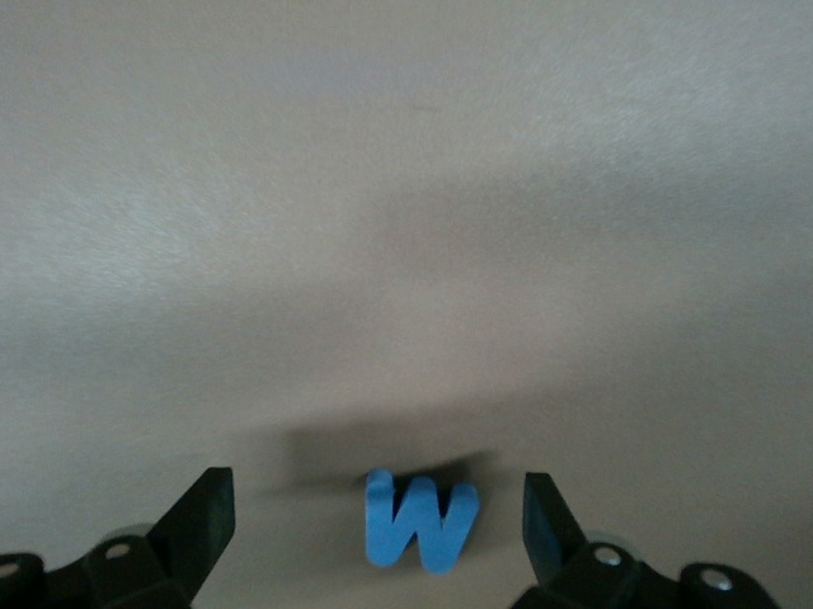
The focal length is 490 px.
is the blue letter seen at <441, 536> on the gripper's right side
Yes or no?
yes
